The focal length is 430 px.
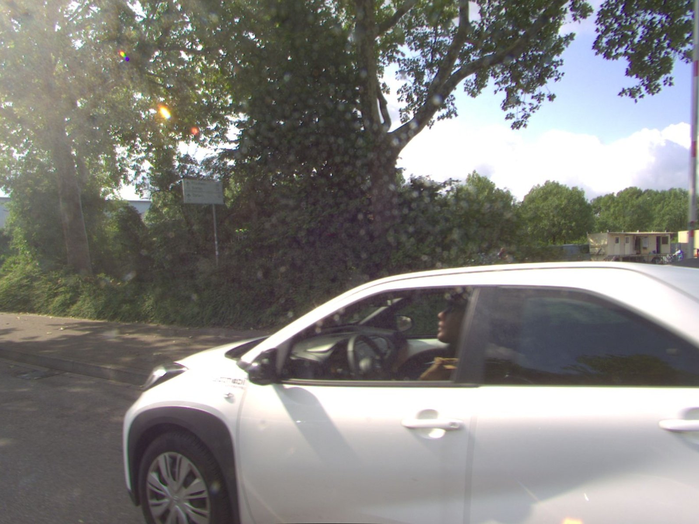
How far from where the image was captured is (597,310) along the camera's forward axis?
147 centimetres

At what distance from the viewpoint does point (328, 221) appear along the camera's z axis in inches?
353

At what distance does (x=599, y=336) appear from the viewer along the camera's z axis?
8.61ft

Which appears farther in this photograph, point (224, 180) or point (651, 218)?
point (651, 218)

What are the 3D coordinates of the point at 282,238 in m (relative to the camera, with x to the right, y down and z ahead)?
(-1.48, -0.50, 9.35)

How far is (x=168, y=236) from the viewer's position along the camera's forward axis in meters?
11.9

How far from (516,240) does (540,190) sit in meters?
47.3

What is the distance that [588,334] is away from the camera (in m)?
2.70

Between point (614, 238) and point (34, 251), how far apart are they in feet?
172

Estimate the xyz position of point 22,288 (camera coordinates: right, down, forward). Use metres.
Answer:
(-10.99, 0.86, 13.83)

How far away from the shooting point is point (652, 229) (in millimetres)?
61612

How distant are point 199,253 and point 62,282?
5383 millimetres

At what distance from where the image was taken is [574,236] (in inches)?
1987

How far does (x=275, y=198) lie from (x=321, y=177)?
1217 millimetres

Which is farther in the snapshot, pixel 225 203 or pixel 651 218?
pixel 651 218

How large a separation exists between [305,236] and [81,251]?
9973 millimetres

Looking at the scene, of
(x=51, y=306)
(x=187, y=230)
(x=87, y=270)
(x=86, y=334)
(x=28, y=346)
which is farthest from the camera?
(x=87, y=270)

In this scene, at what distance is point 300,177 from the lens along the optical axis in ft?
30.4

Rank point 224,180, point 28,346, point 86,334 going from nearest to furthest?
point 28,346, point 86,334, point 224,180

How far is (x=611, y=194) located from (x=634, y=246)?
8.58m

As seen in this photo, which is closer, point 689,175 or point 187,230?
point 689,175

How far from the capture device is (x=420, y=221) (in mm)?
8169

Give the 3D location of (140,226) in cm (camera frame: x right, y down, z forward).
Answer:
(-635, -103, 1269)
